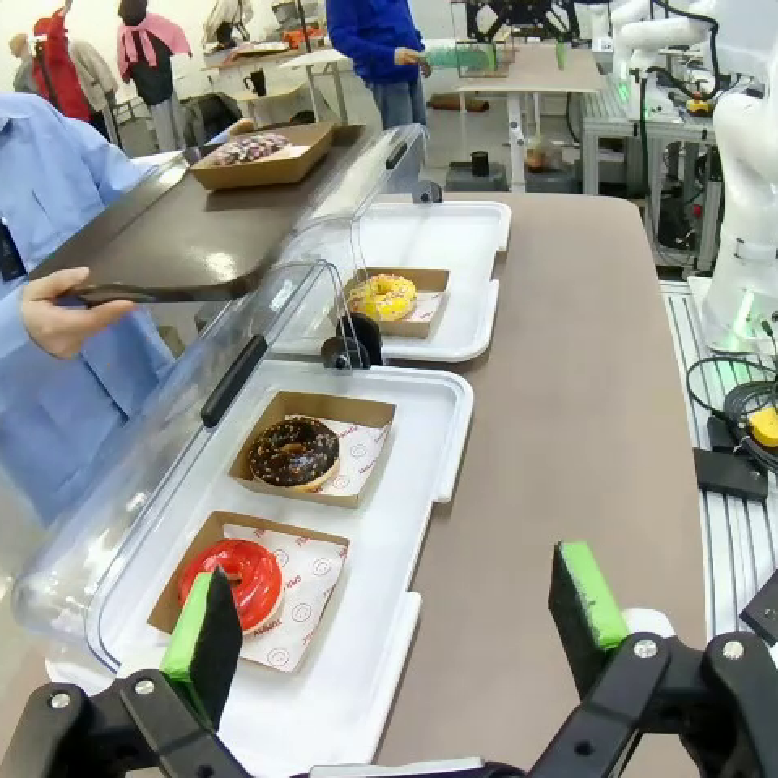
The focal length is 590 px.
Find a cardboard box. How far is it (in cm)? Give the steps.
Position in the image: (367, 414)
Endpoints: (248, 435), (381, 458)
Apparent size = sqrt((381 - 248)^2 + (458 - 435)^2) = 135 px
Real size ≈ 14.5 cm
Depth = focal length * real size / apparent size = 590 * 14.5 / 135 = 63.4 cm
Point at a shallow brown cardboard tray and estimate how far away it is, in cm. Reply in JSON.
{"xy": [208, 538], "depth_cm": 53.0}
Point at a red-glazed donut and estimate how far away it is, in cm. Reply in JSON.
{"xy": [248, 563], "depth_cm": 48.9}
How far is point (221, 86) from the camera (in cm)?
391.1
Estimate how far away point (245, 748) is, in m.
0.386
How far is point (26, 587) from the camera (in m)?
0.344
